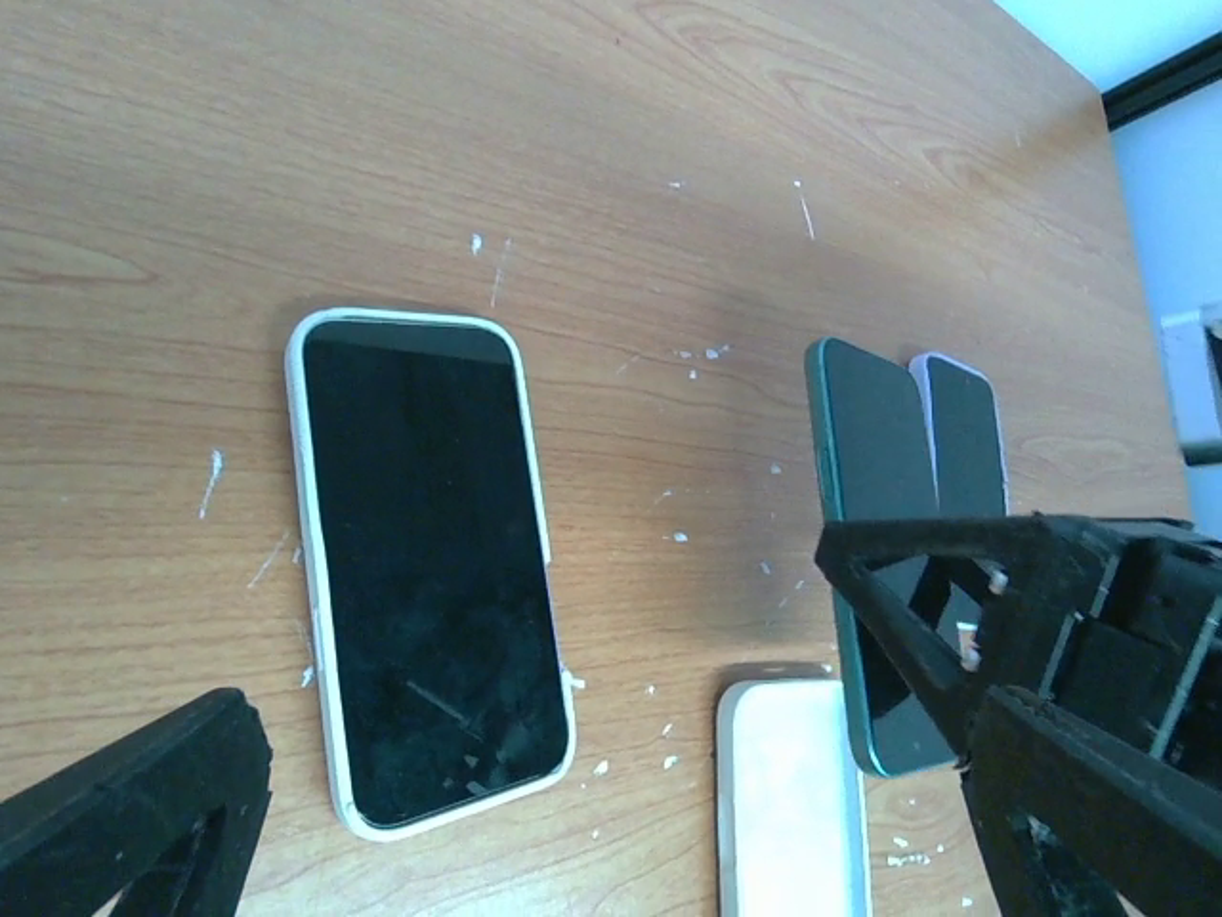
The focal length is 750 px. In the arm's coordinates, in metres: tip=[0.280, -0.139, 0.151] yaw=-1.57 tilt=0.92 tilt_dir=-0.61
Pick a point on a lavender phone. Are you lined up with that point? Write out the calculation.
Lavender phone: at (965, 449)
Where the gripper would land if lowered straight down: (303, 701)
Offset right in the picture ≈ 0.338 m
Offset up in the picture ≈ 0.127 m
Picture right, in the arm's axes = (cos(yaw), sin(yaw)) = (cos(-1.57), sin(-1.57)) = (0.001, -1.000)
Picture up, in the arm's axes = (-sin(yaw), cos(yaw)) = (1.000, 0.001)
Move = offset right * picture right + offset up * picture up = 0.338 * (0.001, -1.000) + 0.127 * (1.000, 0.001) = (0.127, -0.338) m
Goal = tip + move = (0.280, -0.139) + (0.127, -0.338) = (0.407, -0.477) m
Distance to move = sqrt(0.127^2 + (-0.338)^2) = 0.361 m
Lined up (within 0.02 m)? 0.361 >= 0.02, so no
